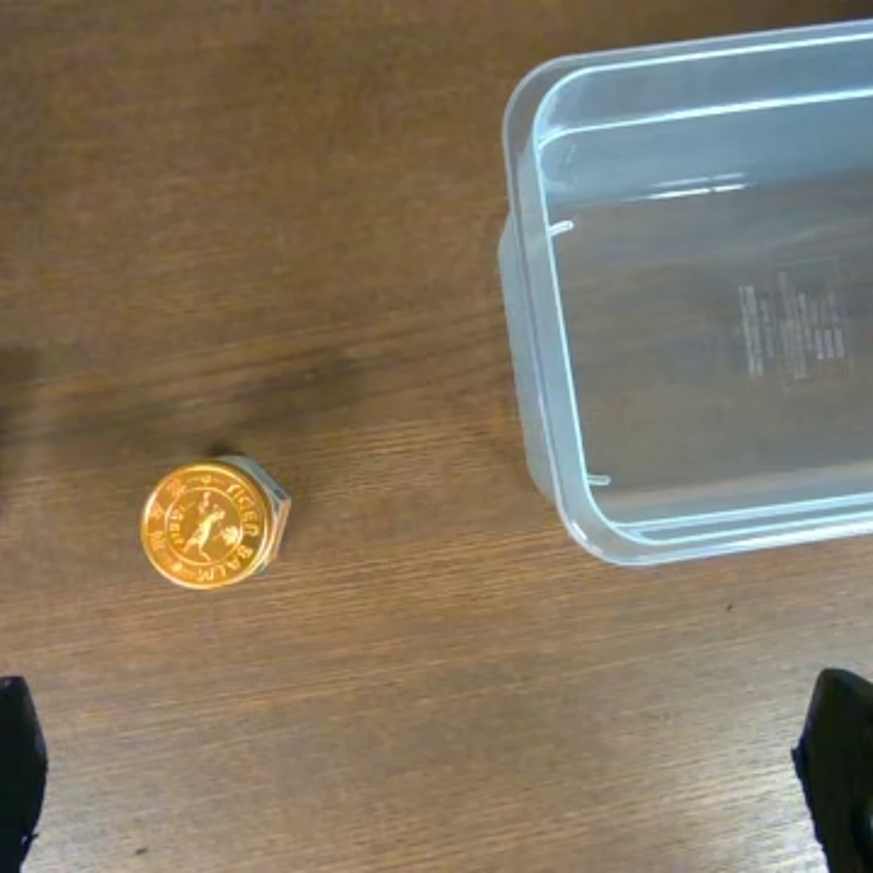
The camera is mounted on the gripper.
how far in front of the tool tip is the container at pixel (854, 231), along the approach
(in centimeters) Tell me briefly.
The axial distance from the jaws to the container at pixel (854, 231) is 24.2 centimeters.

Can you see if the container at pixel (854, 231) is left of the fingertips? Reply YES or NO.
NO

